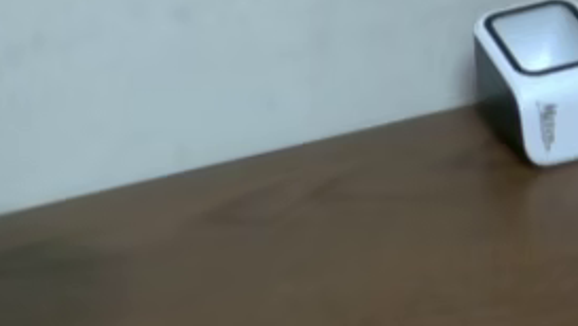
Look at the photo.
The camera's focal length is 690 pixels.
Give the depth of point x=280, y=157 relative to the camera. Tell me briefly.
Somewhere near 24.2 in.
Give the depth of point x=485, y=219 relative to the camera. Tell me briefly.
Somewhere near 18.1 in.
Give the depth of point x=130, y=62 relative to the camera. Tell me briefly.
Somewhere near 23.1 in.
Give the depth of point x=106, y=119 relative to the camera. Tell me briefly.
Somewhere near 23.8 in.
Give the depth of point x=396, y=168 relative to the camera. Tell me briefly.
Somewhere near 21.6 in.
Give the depth of point x=483, y=3 relative to the camera. Tell me briefly.
Somewhere near 23.4 in.
